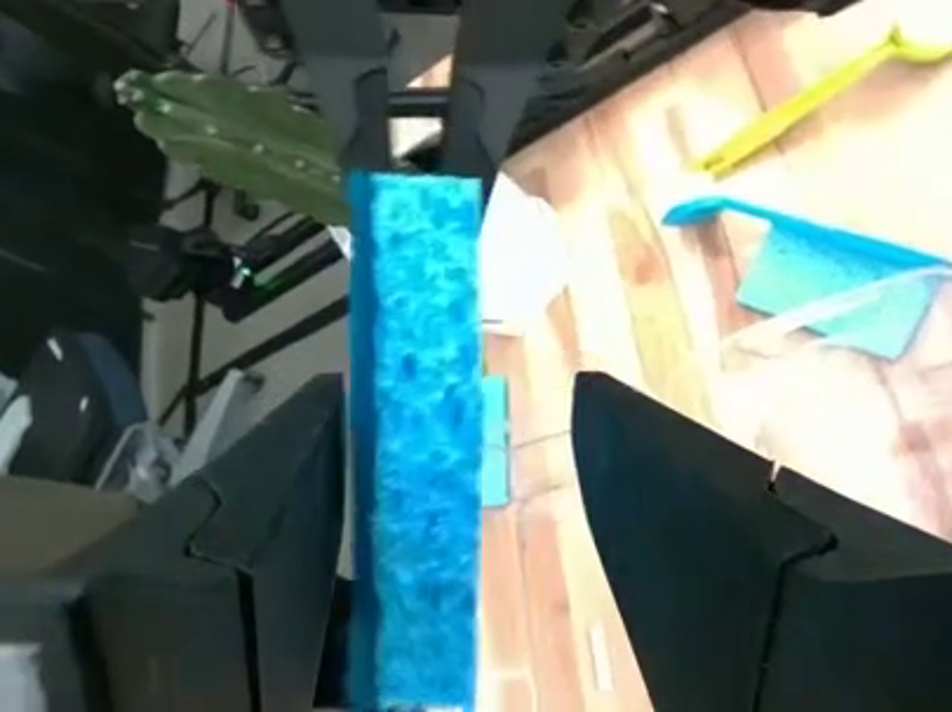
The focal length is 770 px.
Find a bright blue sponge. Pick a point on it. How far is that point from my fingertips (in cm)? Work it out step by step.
Where the fingertips would meet: at (477, 415), depth ≈ 10.9 cm
Bright blue sponge: at (414, 273), depth ≈ 9.0 cm
Forward = object depth - fingertip depth = 9.0 - 10.9 = -1.9 cm
Right of the fingertips ≈ -0.9 cm
Down from the fingertips ≈ -2.0 cm
Total distance = sqrt(forward^2 + right^2 + down^2) = sqrt((-1.9)^2 + (-0.9)^2 + (-2.0)^2) = 2.9 cm
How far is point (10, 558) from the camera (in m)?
0.781
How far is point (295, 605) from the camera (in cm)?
7.5
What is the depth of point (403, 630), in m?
0.089
